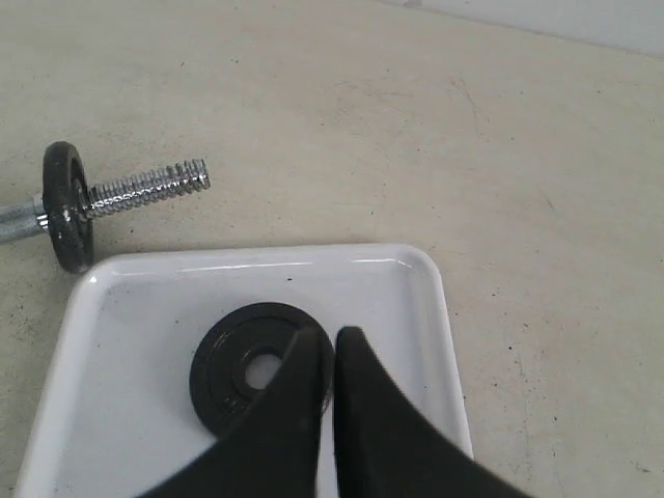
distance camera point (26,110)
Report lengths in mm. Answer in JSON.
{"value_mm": 492}
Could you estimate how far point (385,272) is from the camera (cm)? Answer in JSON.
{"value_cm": 37.9}
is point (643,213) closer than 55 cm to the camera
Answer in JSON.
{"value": true}
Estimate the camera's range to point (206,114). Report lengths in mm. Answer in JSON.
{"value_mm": 482}
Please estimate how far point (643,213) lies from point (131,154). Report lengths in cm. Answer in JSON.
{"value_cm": 42.8}
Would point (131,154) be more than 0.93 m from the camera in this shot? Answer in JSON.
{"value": false}
